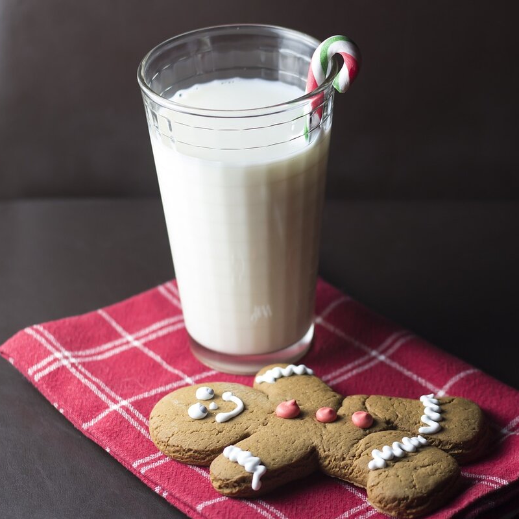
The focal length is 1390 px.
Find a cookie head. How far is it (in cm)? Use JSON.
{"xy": [205, 420], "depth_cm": 61.3}
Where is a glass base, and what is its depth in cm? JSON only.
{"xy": [250, 359], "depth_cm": 68.1}
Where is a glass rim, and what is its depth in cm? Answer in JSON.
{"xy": [241, 110], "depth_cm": 59.8}
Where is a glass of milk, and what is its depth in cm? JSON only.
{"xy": [240, 186], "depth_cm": 61.9}
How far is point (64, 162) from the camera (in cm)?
85.1
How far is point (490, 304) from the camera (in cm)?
75.2
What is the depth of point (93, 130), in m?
0.842
